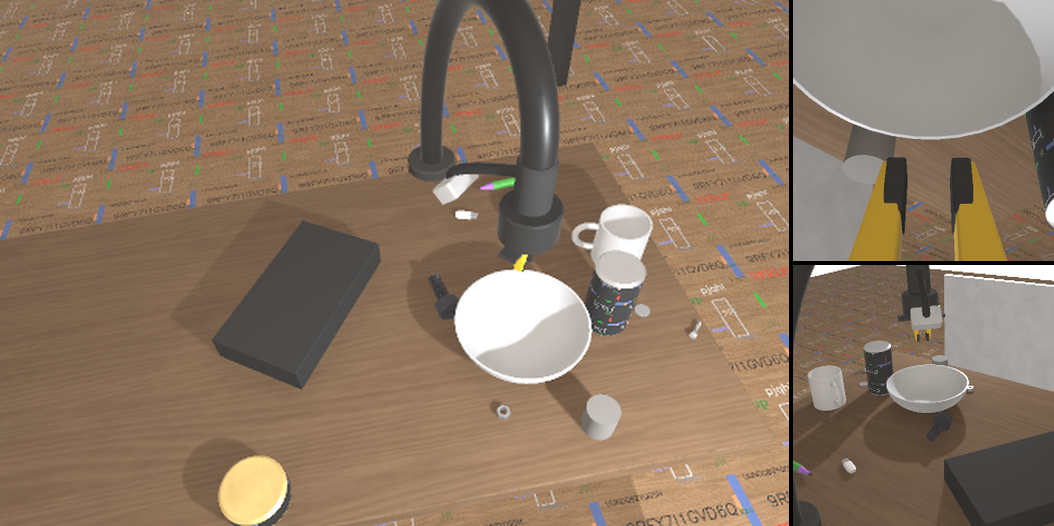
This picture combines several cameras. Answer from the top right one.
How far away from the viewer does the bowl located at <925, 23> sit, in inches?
10.2

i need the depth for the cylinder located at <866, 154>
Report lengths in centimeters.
30.8

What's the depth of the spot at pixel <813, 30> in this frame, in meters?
0.243

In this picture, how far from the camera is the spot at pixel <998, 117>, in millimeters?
258

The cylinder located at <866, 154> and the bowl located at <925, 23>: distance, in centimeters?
11.8

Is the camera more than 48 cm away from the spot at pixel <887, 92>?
no

